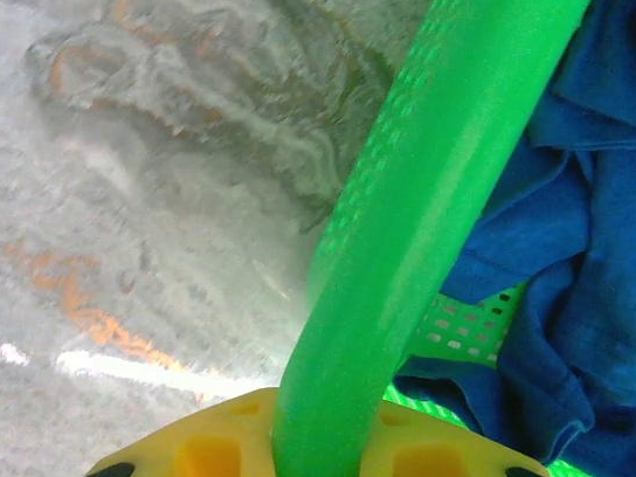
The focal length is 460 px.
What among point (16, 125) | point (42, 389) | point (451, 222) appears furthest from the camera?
point (42, 389)

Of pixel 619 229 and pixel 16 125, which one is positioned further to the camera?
pixel 619 229

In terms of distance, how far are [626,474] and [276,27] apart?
0.217 m

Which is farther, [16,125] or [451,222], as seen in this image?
[16,125]

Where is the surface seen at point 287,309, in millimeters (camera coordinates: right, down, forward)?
(-12, 27, 175)

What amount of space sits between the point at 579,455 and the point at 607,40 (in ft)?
0.518

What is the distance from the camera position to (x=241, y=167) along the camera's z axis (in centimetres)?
15.6

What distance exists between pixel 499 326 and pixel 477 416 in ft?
0.122

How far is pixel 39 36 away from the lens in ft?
0.420

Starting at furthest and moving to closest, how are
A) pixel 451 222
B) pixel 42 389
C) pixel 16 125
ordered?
pixel 42 389
pixel 16 125
pixel 451 222

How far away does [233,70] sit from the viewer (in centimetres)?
14.7

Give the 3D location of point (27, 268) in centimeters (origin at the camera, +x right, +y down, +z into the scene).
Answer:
(-9.2, 0.9, 14.2)

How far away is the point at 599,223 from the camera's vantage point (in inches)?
6.41

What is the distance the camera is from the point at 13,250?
0.458ft

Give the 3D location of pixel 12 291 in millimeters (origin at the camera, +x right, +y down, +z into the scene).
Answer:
(-97, 17, 142)

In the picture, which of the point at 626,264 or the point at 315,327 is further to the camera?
the point at 626,264

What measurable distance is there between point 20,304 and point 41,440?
5.2 centimetres

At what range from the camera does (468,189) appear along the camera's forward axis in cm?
5.4

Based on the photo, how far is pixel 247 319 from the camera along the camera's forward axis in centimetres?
17.0

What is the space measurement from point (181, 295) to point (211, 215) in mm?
30

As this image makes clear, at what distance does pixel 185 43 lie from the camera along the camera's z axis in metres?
0.141

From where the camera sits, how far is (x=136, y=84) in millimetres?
139

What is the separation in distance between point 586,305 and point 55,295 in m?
0.188
